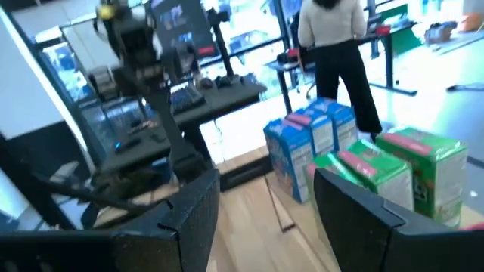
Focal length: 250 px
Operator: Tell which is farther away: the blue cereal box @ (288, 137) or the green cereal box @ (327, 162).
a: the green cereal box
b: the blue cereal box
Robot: b
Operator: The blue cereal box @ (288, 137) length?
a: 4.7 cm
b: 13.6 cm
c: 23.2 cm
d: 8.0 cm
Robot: b
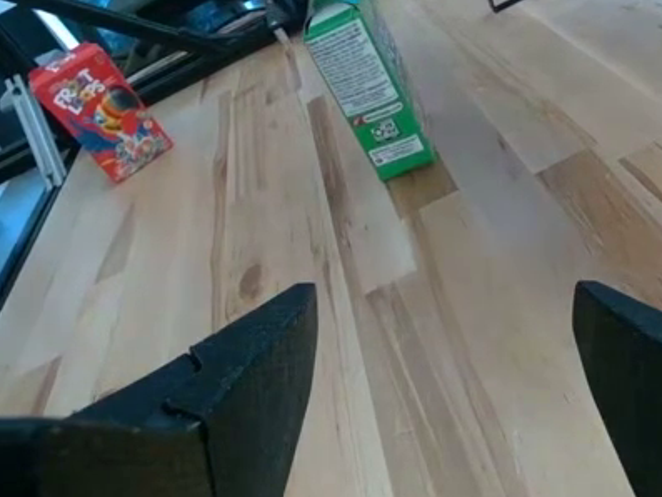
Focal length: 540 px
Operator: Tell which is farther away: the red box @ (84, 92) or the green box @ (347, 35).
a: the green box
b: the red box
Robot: b
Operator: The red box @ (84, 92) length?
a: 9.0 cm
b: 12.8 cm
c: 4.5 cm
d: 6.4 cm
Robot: b
